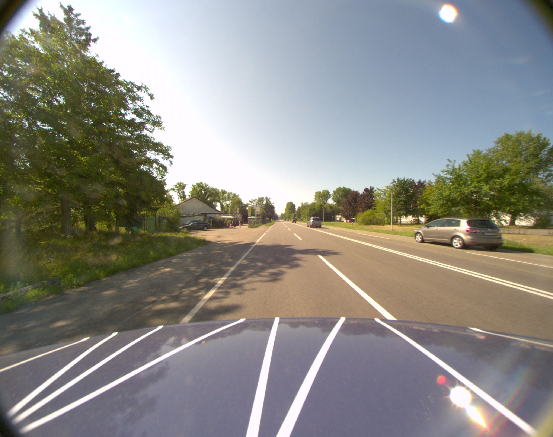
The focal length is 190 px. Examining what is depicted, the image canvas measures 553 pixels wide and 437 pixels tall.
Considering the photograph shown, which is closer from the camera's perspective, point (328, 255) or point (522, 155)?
point (328, 255)

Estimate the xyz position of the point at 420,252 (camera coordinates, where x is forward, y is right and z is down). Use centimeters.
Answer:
(863, 634, 143)

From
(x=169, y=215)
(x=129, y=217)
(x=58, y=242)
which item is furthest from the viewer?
(x=169, y=215)

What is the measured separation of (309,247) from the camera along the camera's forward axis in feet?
35.2

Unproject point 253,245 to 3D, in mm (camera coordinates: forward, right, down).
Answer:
(12582, -1582, 1582)

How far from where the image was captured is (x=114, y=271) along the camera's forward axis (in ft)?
19.5

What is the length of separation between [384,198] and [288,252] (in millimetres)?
44025

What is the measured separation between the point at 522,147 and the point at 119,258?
2247 inches

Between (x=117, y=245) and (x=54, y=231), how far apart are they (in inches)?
164

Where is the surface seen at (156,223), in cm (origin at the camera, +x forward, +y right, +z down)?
(2105, -1316, 34)

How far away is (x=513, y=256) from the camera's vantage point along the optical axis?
835cm

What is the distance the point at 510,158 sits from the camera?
34.5m

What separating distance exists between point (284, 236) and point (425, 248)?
34.3 ft

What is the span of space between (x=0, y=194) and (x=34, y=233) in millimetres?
5699

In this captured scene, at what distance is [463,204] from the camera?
20226mm

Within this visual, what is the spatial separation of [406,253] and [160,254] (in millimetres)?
11424

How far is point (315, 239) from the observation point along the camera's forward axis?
47.9 feet

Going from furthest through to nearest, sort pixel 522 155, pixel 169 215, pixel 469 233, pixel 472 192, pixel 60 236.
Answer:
pixel 522 155 > pixel 169 215 > pixel 472 192 > pixel 60 236 > pixel 469 233

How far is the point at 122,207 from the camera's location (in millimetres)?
14951

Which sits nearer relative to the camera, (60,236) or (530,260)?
(530,260)

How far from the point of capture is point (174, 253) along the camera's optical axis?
930 cm

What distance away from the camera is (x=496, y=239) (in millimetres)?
7896

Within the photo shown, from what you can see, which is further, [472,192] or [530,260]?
[472,192]
